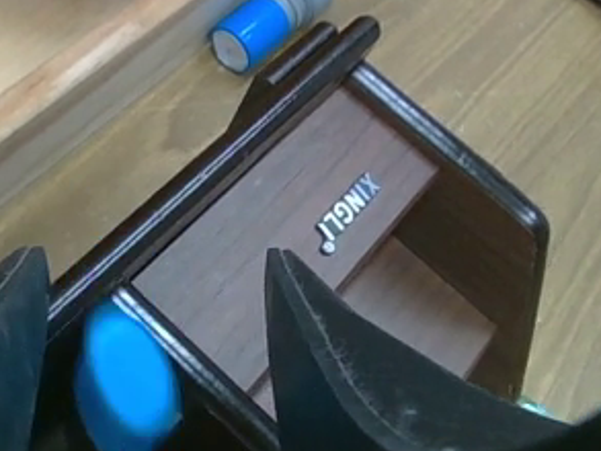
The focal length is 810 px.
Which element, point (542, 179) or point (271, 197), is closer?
point (271, 197)

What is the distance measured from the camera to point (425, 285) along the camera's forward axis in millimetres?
270

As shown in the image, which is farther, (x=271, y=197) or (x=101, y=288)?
(x=271, y=197)

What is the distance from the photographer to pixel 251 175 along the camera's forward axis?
21.6 cm

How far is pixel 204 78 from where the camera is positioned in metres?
0.39

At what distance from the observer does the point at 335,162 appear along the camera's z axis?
22.7 cm

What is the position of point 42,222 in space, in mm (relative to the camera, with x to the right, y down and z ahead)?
(-110, -1, 332)

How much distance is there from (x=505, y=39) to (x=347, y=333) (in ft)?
1.30

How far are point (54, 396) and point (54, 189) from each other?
0.550 feet

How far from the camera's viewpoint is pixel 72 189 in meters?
0.34

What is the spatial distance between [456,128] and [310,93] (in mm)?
213

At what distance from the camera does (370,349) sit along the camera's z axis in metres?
0.10

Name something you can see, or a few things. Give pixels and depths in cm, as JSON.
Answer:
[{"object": "wooden organizer", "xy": [249, 259], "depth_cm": 20.6}]

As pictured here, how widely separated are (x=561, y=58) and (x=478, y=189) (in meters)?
0.27

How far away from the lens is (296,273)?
0.424 ft

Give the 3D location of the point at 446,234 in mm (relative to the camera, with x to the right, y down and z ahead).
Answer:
(44, 2, 258)

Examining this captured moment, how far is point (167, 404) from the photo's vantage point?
180mm

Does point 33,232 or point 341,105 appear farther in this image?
point 33,232
